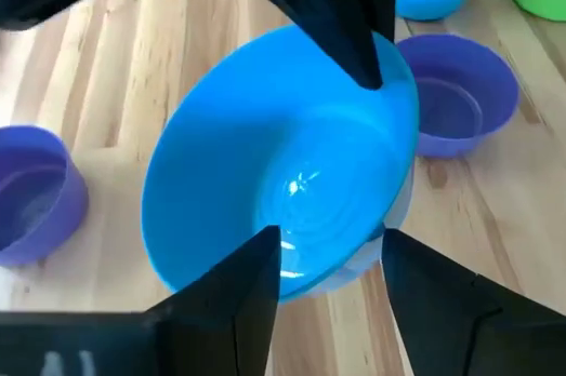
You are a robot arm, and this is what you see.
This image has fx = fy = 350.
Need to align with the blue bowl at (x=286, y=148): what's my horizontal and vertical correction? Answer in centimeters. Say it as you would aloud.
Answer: Two centimetres left, one centimetre up.
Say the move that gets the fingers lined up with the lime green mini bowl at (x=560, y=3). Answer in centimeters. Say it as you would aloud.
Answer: Twenty-six centimetres right, eleven centimetres up.
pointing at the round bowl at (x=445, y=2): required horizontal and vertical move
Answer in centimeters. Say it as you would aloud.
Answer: Fourteen centimetres right, eleven centimetres up.
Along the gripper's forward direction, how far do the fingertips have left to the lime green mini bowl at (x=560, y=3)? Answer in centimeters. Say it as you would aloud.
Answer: Thirty-one centimetres.
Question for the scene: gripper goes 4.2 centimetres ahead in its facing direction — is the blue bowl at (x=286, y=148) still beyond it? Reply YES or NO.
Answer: YES.
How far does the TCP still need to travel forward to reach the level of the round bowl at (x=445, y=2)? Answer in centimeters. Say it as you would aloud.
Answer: Thirty-two centimetres.
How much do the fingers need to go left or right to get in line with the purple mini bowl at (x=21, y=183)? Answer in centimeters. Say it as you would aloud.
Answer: Twenty-eight centimetres left.
